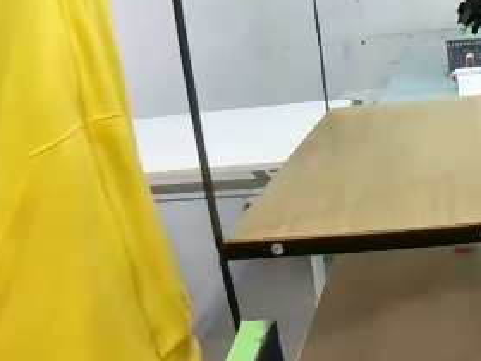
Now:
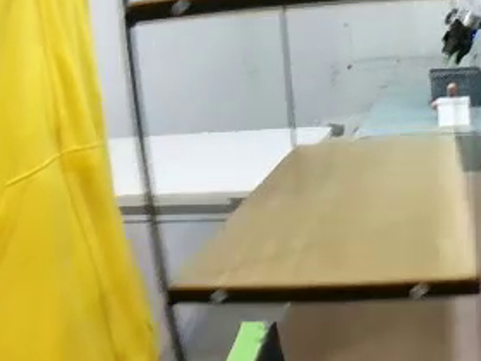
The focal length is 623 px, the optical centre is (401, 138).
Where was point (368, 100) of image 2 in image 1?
[383, 76]
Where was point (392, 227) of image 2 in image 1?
[446, 177]
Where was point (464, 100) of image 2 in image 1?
out of view
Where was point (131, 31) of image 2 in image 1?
out of view
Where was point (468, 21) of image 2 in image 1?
out of view
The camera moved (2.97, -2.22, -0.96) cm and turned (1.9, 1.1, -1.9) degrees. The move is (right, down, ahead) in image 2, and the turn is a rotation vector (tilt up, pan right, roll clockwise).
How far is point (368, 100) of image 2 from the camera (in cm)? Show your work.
Match in image 1: (383, 76)
Lens distortion: small
With the camera's turn undone = (383, 76) rotated by (-1.9, -1.1, 1.9) degrees = (373, 96)
Parallax in x = 373 - 368 = 5 px, too small to triangulate
Depth ~ 376.7 cm
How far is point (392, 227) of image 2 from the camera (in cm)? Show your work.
Match in image 1: (446, 177)
Lens distortion: small
With the camera's turn undone = (446, 177) rotated by (-1.9, -1.1, 1.9) degrees = (432, 199)
Parallax in x = 432 - 392 = 40 px
Pixels from centre = 432 - 401 = 31 px
Depth = (focal length * move right - pixels from centre * move ahead) / parallax = (623 * 2.97 - 31 * (-0.96)) / 40 = (1850.31 - (-29.76)) / 40 = 1880.07 / 40 = 47.0 cm
